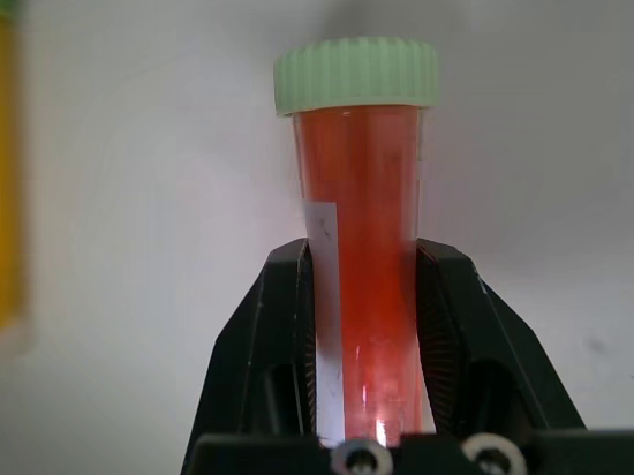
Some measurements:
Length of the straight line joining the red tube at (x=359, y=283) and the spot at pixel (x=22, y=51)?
11.9 cm
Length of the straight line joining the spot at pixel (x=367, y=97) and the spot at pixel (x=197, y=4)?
6.8 cm
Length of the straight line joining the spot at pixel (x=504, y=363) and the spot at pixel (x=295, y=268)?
3.9 cm
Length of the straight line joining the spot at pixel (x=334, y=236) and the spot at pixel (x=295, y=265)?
1.0 cm
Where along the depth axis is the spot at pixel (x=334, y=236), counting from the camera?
8.9 cm
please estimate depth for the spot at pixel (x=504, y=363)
6.6 cm
